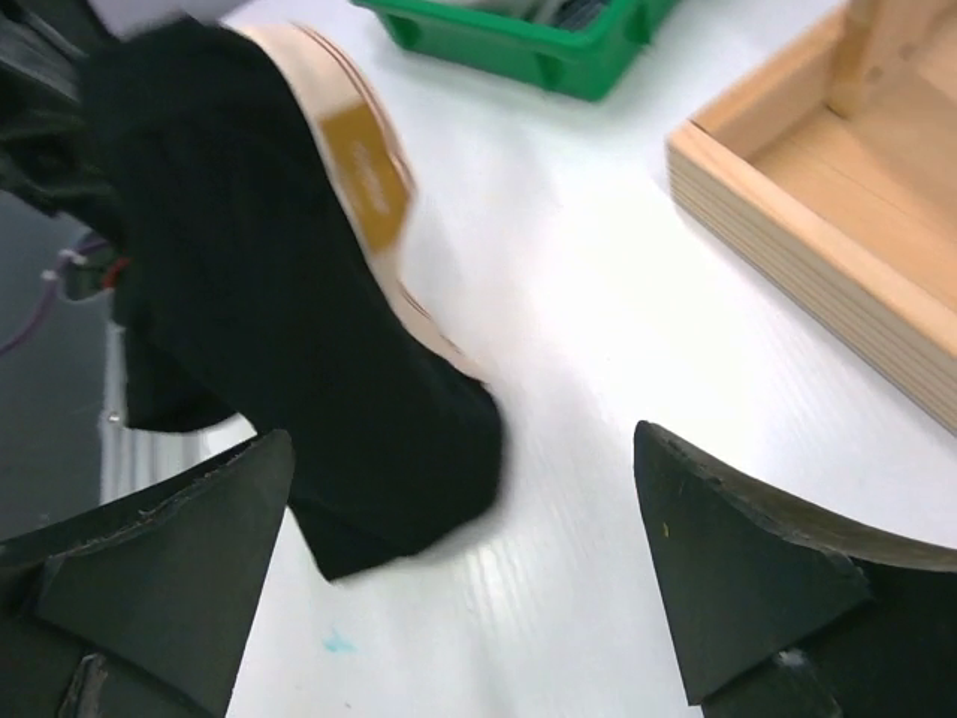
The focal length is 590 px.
Input: Suppose you drive the end effector forward by 20 centimetres. Would you still come up short of the green tray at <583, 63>? Yes or no?
Output: yes
Input: In this image, is the black cloth at <254, 292> less than 18 centimetres from the tips of the fingers? Yes or no?
Output: yes
Input: Where does the green tray sit, left or right, with respect to the gripper?
Output: right
